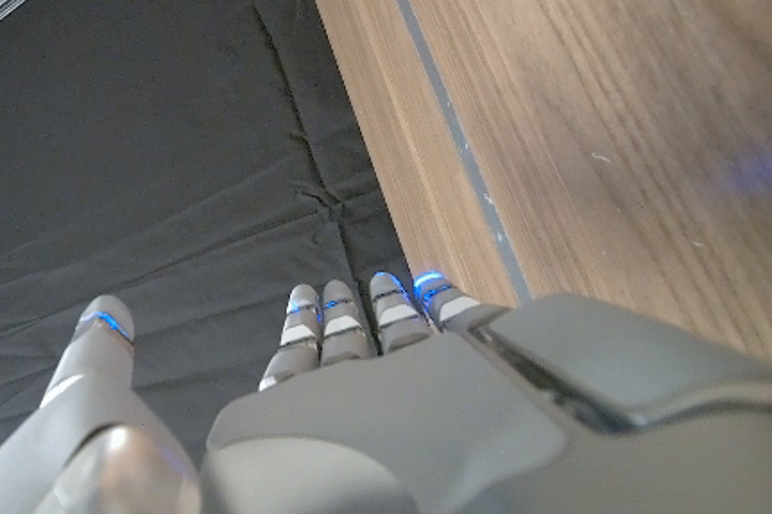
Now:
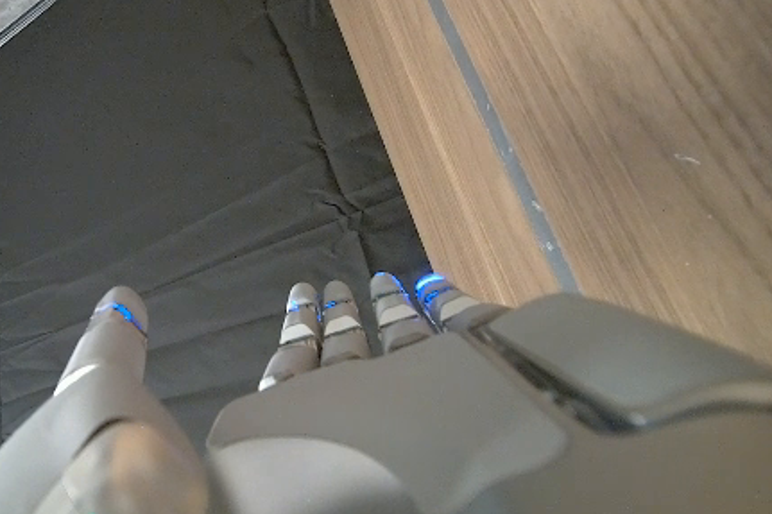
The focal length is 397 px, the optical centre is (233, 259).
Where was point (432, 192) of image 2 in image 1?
[404, 185]
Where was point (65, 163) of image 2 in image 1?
[51, 151]
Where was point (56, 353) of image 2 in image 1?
[42, 340]
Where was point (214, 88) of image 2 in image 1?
[200, 78]
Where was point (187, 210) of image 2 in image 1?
[172, 199]
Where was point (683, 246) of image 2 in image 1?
[600, 236]
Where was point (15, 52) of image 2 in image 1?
[0, 38]
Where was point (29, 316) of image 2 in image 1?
[15, 303]
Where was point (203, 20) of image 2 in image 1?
[190, 9]
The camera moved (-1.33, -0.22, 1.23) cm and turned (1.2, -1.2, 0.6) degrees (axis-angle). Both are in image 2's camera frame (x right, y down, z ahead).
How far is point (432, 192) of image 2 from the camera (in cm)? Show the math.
In image 1: (404, 185)
Lens distortion: small
Corrected for the turn = (404, 185) rotated by (-1.2, 1.2, -0.6) degrees = (413, 191)
Shift in x = 413 - 432 = -19 px
Pixels from centre = 413 - 233 = 180 px
Depth = (focal length * move right - pixels from centre * move ahead) / shift = (397 * (-1.33) - 180 * 1.23) / (-19) = (-528.01 - 221.4) / (-19) = -749.41 / (-19) = 39.4 cm
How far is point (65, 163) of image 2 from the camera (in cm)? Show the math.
In image 1: (51, 151)
Lens distortion: small, but non-square pixels can throw off triangulation
Depth ≈ 87.6 cm
